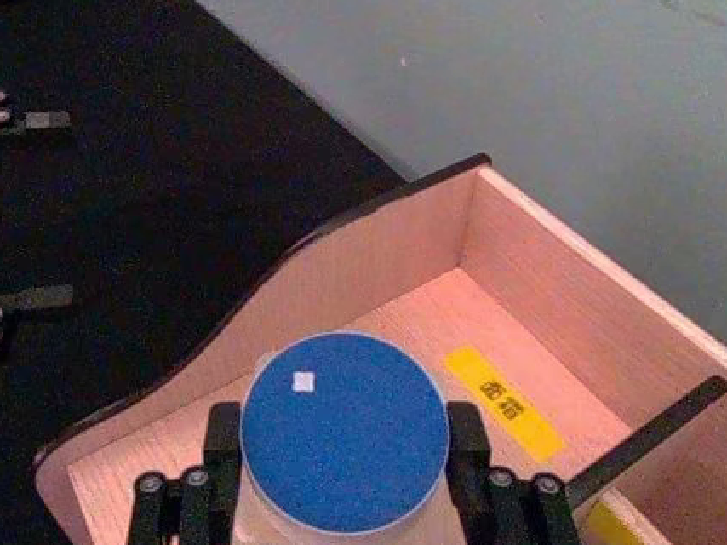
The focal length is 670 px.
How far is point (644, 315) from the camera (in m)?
0.20
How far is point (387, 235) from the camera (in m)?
0.25
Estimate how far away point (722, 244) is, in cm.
28.3
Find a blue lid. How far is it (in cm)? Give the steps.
Pixel: (344, 424)
Opposite edges: (252, 387), (437, 480)
Apparent size = √((437 - 252)² + (480 - 387)²) = 207 px
Physical size ≈ 4.6 cm
Depth = focal length × physical size / apparent size = 670 × 4.6 / 207 = 14.9 cm
